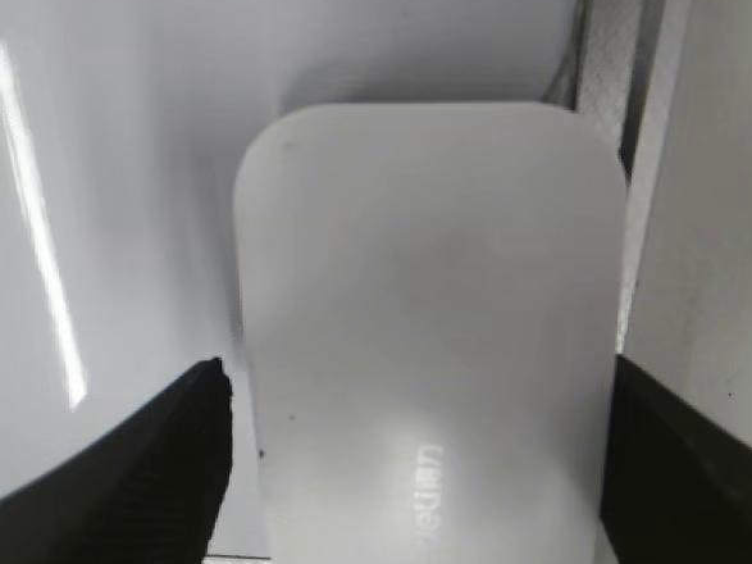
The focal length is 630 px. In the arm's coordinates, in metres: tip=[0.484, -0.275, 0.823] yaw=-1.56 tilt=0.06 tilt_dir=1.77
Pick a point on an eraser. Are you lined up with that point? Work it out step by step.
Eraser: pixel (423, 328)
Spot straight below the gripper: (406, 398)
Gap right in the picture: about 0.003 m
Gap up in the picture: about 0.022 m
Picture right, in the arm's axes = (cos(yaw), sin(yaw)) = (cos(-1.56), sin(-1.56)) = (0.011, -1.000)
Picture up, in the arm's axes = (-sin(yaw), cos(yaw)) = (1.000, 0.011)
Move = gap right * picture right + gap up * picture up = 0.003 * (0.011, -1.000) + 0.022 * (1.000, 0.011) = (0.022, -0.003) m
Target = tip + move = (0.484, -0.275) + (0.022, -0.003) = (0.506, -0.278) m
Length of the move = sqrt(0.022^2 + (-0.003)^2) = 0.022 m
Lined up (within 0.02 m)? 0.022 >= 0.02, so no
